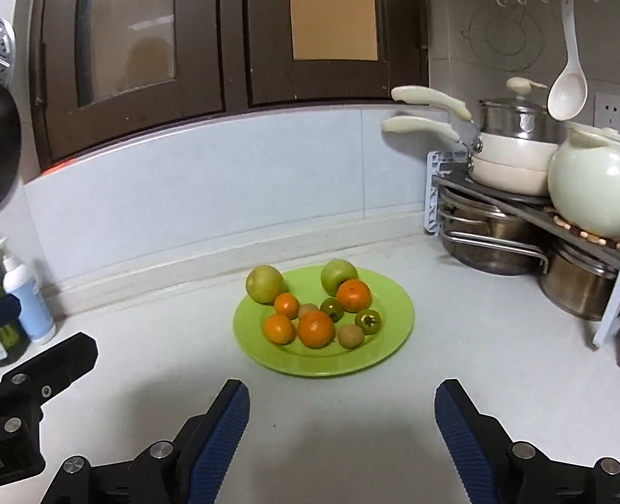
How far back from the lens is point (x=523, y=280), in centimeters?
Maybe 45.2 cm.
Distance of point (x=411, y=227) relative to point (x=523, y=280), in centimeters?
Estimated: 24.2 cm.
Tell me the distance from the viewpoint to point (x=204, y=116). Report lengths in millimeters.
Roughly 517 mm.
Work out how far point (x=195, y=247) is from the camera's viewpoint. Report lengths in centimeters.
Roughly 53.4 cm from the viewpoint.
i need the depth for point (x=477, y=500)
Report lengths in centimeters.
5.9 cm, roughly.
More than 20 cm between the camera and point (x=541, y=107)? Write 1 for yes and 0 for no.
1
